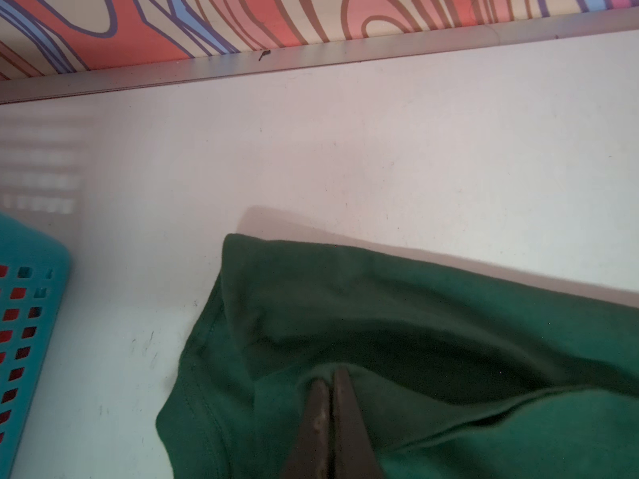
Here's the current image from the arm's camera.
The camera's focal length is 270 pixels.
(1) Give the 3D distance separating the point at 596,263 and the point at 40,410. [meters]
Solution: roughly 0.345 meters
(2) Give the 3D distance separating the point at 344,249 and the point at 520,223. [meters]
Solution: roughly 0.111 meters
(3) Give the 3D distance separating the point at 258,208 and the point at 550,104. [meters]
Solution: roughly 0.207 meters
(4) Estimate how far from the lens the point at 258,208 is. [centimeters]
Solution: roughly 18.2 centimeters
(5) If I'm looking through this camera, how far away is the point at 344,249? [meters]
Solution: roughly 0.154 meters
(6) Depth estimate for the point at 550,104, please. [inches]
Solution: roughly 6.9 inches
